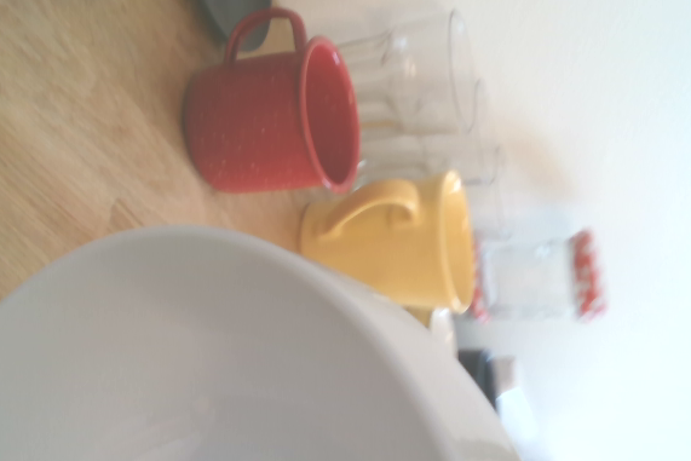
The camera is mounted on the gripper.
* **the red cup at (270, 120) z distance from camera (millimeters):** 377
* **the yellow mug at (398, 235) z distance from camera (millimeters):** 492
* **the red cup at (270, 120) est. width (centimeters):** 10
